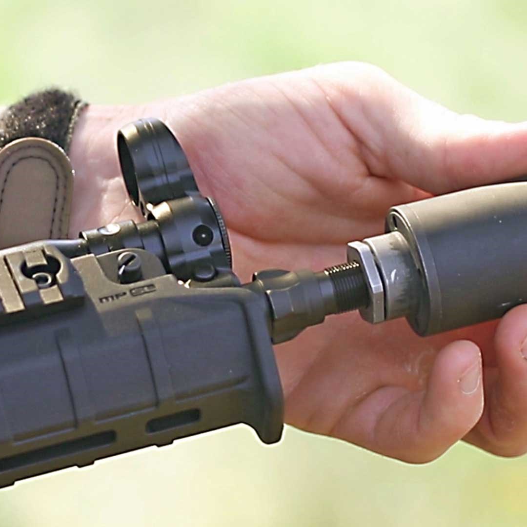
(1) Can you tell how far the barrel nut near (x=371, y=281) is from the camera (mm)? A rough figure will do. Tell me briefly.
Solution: Around 391 mm.
